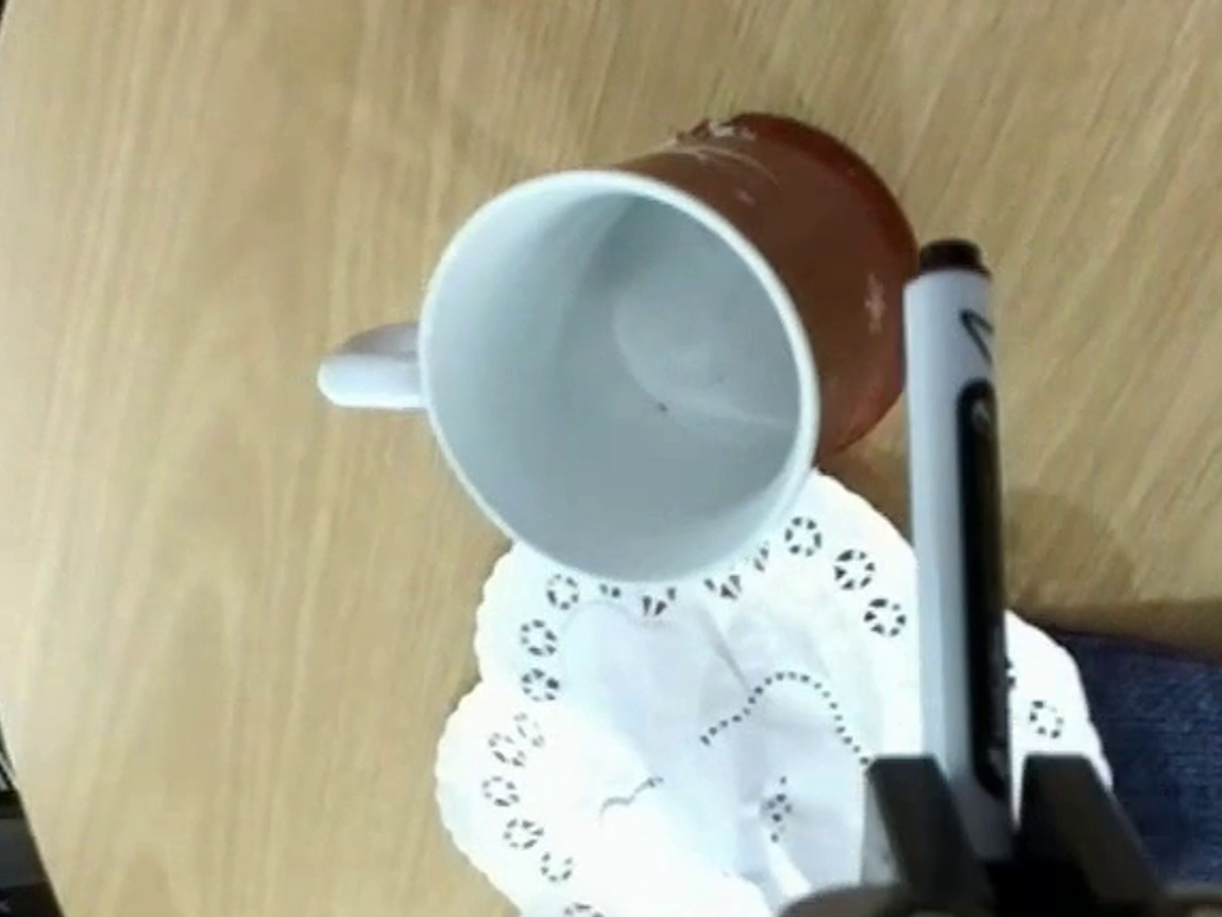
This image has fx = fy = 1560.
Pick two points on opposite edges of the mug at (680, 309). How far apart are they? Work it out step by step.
Real size: about 12.4 cm
Edge pixels: (483, 508), (843, 147)
Size in the image = sqrt((843 - 483)^2 + (508 - 147)^2) = 510 px
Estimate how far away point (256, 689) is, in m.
0.538
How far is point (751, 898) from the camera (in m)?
0.462
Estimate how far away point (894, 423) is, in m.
0.408
